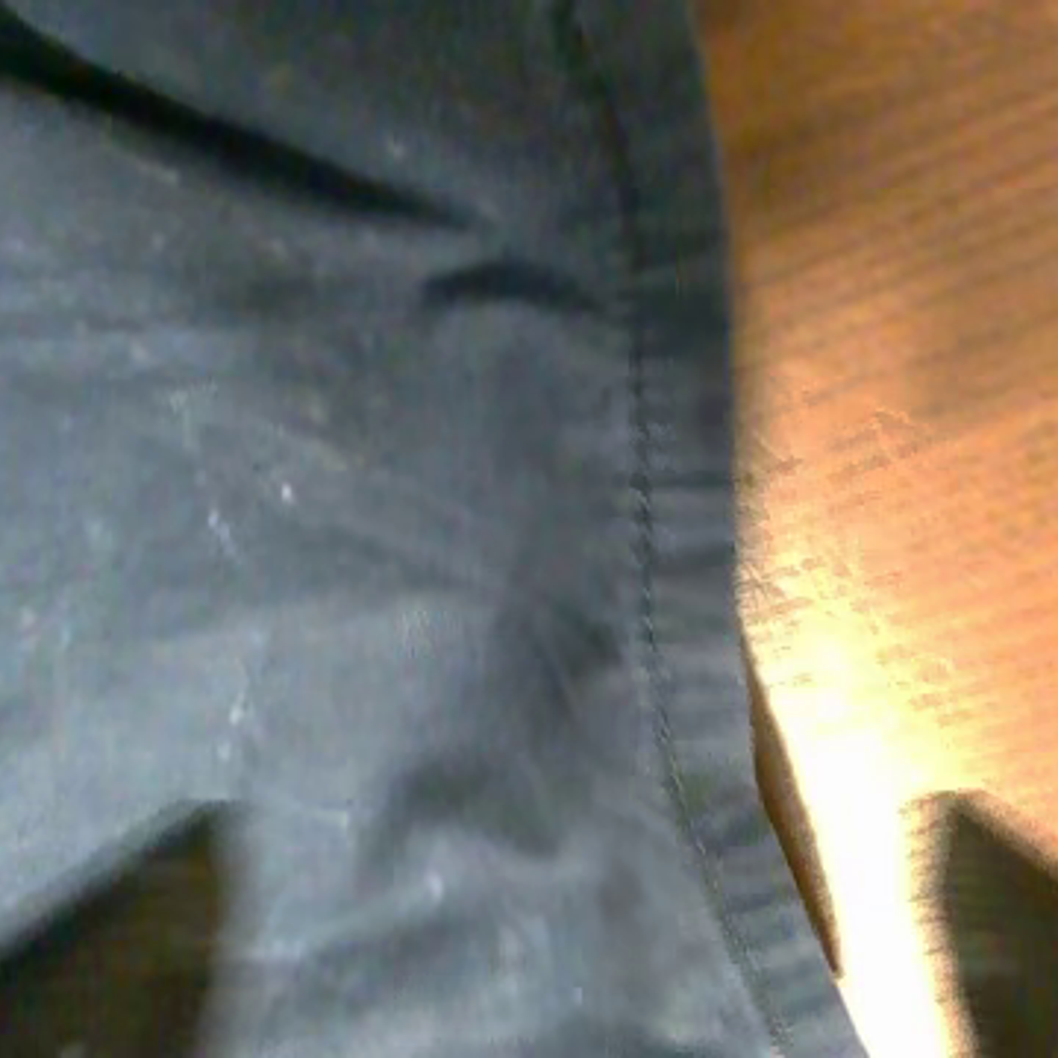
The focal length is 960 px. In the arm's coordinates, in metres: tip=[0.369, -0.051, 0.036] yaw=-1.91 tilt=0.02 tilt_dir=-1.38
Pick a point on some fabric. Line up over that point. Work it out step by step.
Fabric: pixel (186, 401)
Spot straight below the gripper: (568, 618)
Gap right in the image: about -0.051 m
Gap up in the image: about 0.034 m
Image right, in the arm's axes = (cos(yaw), sin(yaw)) = (cos(-1.91), sin(-1.91)) = (-0.333, -0.943)
Image up, in the arm's axes = (-sin(yaw), cos(yaw)) = (0.943, -0.333)
Move = gap right * image right + gap up * image up = -0.051 * (-0.333, -0.943) + 0.034 * (0.943, -0.333) = (0.049, 0.037) m
Target = tip + move = (0.369, -0.051) + (0.049, 0.037) = (0.418, -0.014) m
Length of the move = sqrt(0.049^2 + 0.037^2) = 0.061 m
Lined up already (within 0.02 m)? 0.061 >= 0.02, so no
